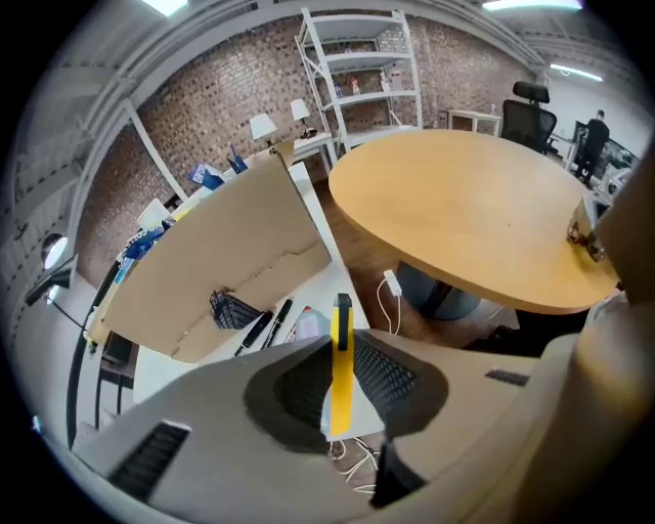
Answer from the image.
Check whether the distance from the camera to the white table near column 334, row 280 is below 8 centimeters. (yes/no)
no
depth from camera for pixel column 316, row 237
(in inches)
6.0 inches
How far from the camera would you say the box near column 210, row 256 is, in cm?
9.9 centimeters
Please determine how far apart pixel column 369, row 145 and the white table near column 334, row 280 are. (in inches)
27.1 inches
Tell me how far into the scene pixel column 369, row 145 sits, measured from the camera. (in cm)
60.0 centimeters
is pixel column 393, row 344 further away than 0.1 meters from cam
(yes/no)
no
